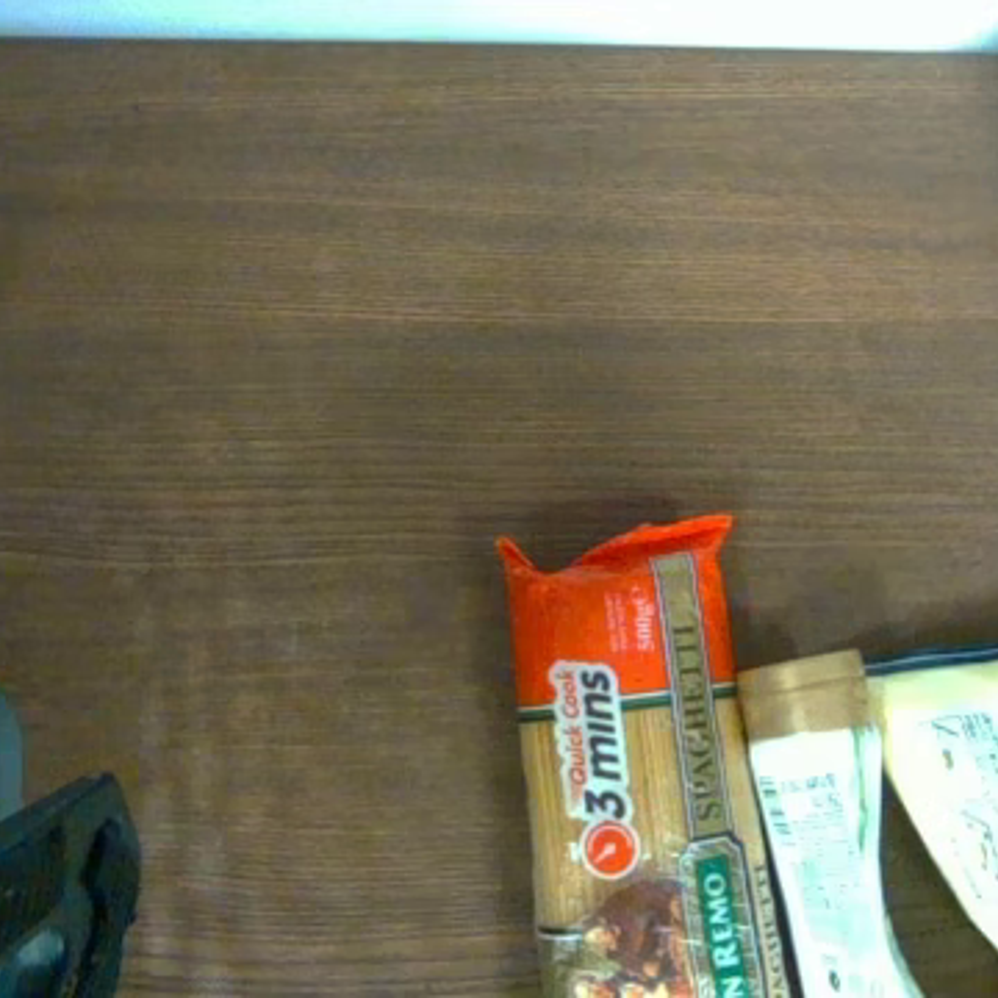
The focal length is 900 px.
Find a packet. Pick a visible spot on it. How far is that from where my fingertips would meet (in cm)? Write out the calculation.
Where the fingertips would meet: at (575, 818), depth ~ 9.5 cm
Packet: at (652, 891), depth ~ 31.2 cm
Forward = object depth - fingertip depth = 31.2 - 9.5 = 21.7 cm
Right of the fingertips ~ 2.5 cm
Down from the fingertips ~ 10.2 cm
Distance = sqrt(forward**2 + right**2 + down**2) = sqrt(21.7**2 + 2.5**2 + 10.2**2) = 24.1 cm
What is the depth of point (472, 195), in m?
0.41
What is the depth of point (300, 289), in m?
0.40
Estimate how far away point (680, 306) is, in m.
0.41
